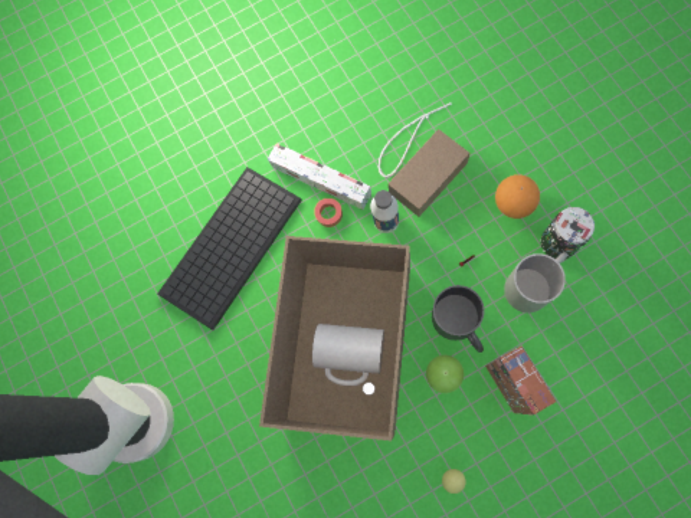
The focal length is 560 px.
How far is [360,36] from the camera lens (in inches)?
46.85

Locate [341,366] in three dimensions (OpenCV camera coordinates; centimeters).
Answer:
(-0.5, 18.4, 95.7)

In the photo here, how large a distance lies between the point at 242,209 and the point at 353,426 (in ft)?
1.517

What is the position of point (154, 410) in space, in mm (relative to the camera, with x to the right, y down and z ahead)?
(-335, 270, 1007)

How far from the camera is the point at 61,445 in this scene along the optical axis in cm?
77.4

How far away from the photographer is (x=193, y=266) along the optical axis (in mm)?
1086

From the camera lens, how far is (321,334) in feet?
3.150

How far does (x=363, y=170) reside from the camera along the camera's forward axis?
1114mm

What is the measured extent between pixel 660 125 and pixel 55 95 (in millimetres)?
1233

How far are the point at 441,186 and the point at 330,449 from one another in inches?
20.45

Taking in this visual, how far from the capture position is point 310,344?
1.036 metres

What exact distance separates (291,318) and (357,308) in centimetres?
13.3

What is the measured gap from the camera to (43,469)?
103.9cm

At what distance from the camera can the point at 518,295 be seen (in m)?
0.929
